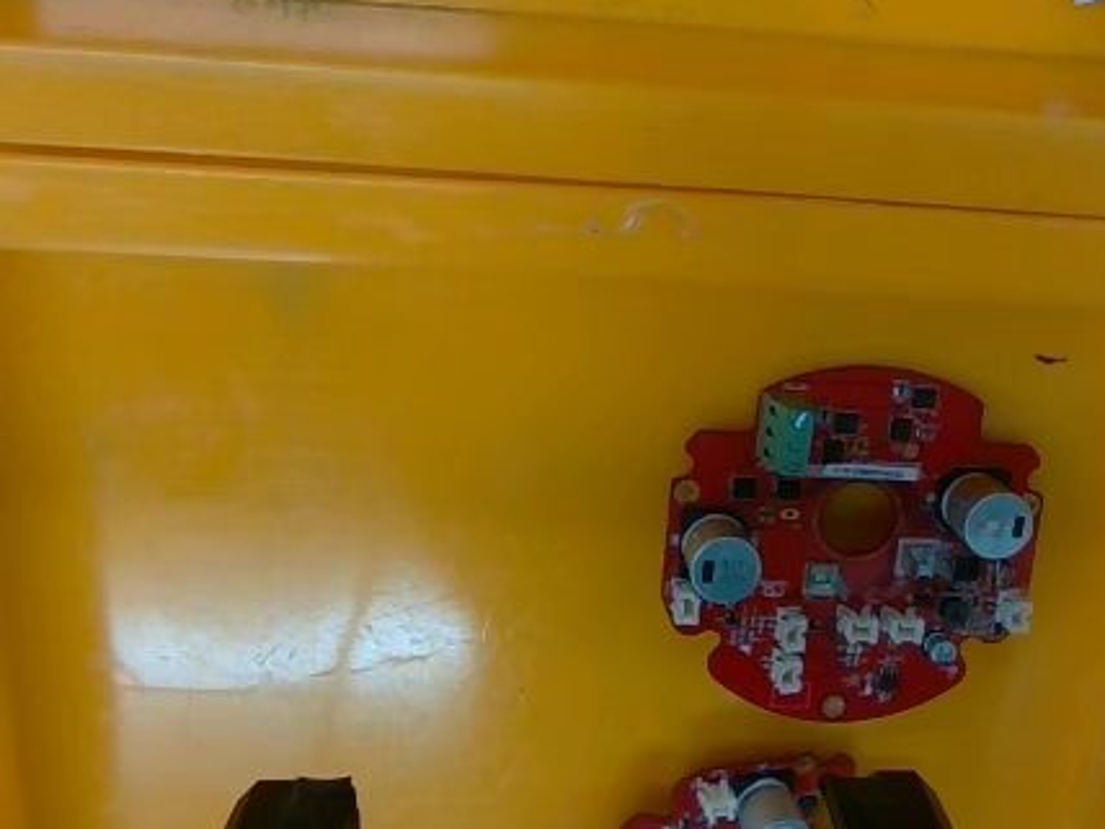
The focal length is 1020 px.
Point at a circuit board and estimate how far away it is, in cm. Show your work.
Location: (850, 541)
Endpoints: (667, 544), (1034, 544)
Span in the image = 1034 - 667 = 367 px
Real span ≈ 8.3 cm
Depth = focal length × real span / span in the image = 1020 × 8.3 / 367 = 23.1 cm
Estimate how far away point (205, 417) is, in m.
0.24
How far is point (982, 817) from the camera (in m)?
0.29
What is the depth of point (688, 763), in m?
0.28
